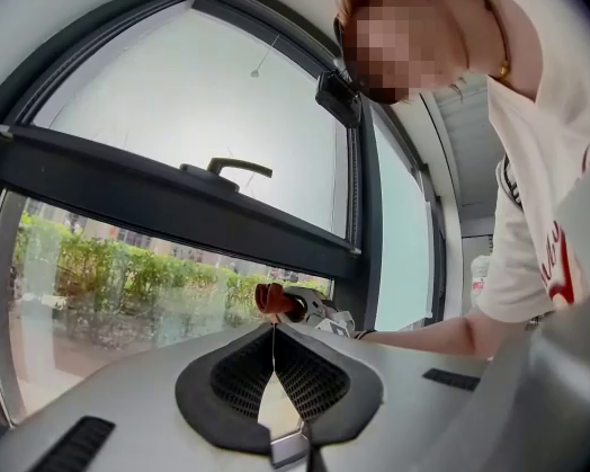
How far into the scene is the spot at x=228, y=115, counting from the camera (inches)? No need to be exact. Close to 14 inches.
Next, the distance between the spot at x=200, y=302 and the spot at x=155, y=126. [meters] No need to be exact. Just about 0.38 meters.
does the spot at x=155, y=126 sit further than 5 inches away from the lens Yes.
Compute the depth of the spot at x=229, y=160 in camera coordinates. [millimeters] Somewhere near 305 millimeters.
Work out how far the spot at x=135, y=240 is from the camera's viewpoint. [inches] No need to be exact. The spot at x=135, y=240 sits about 9 inches away.
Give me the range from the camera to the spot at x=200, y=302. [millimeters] About 308 millimeters.
